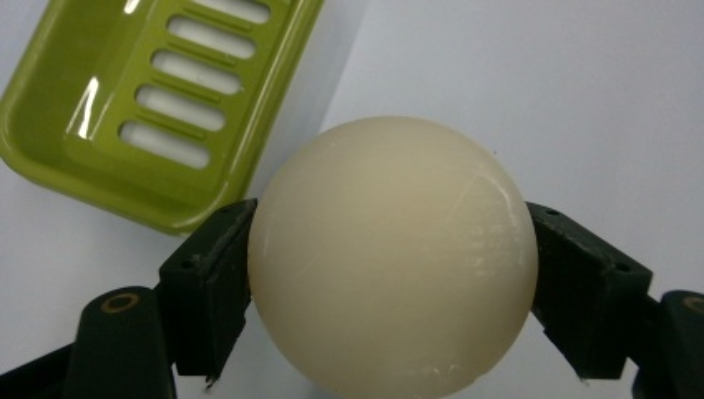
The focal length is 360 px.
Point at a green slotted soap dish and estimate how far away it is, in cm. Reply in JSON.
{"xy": [156, 108], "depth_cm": 15.7}
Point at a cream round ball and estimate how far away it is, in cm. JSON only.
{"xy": [391, 258], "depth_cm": 7.5}
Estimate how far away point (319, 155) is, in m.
0.079
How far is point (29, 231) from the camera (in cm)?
15.8
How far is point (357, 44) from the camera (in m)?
0.167
